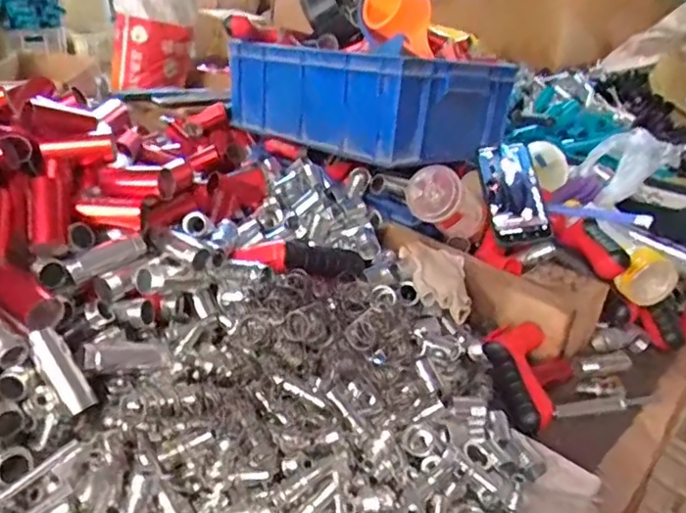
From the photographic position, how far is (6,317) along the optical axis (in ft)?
1.49

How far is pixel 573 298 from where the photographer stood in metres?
0.72

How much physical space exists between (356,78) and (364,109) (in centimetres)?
4.2

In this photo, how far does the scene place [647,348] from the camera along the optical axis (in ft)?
2.50

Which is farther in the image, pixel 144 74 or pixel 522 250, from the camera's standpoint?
pixel 144 74

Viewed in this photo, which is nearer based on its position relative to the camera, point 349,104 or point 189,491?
point 189,491

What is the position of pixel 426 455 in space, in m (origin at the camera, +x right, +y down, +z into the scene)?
(0.074, 0.177, 0.529)

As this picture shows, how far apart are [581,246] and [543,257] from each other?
0.07 meters

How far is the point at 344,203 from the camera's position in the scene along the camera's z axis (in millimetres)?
787

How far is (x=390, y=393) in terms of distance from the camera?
0.52 metres

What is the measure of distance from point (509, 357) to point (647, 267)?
0.23 metres

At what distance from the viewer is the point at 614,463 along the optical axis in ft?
1.98

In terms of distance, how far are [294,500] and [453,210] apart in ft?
1.32

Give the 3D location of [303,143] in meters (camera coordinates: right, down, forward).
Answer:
(-0.060, -0.172, 0.908)

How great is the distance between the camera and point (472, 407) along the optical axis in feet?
1.93

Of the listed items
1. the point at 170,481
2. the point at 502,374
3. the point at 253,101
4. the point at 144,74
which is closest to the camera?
the point at 170,481

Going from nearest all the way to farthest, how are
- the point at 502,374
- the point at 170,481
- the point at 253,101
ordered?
the point at 170,481 < the point at 502,374 < the point at 253,101

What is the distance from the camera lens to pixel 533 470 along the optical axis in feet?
1.83

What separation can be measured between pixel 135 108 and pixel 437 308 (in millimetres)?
762

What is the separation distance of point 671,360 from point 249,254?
0.55m

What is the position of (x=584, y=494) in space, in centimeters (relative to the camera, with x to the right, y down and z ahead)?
(22.6, 22.3, 55.9)

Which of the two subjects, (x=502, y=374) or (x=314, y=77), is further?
(x=314, y=77)

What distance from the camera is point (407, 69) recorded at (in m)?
0.79
